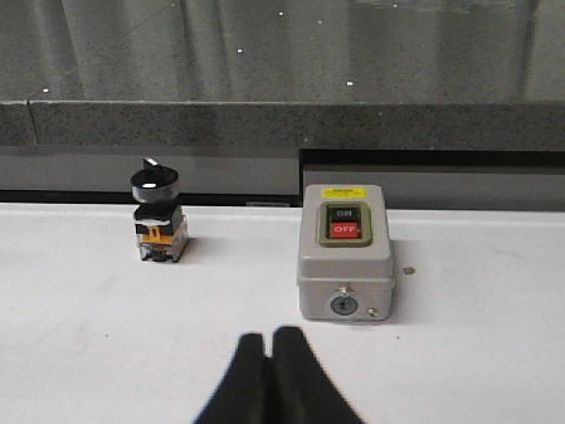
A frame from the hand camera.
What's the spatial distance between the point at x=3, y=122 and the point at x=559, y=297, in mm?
444 mm
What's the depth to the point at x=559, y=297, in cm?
41.6 cm
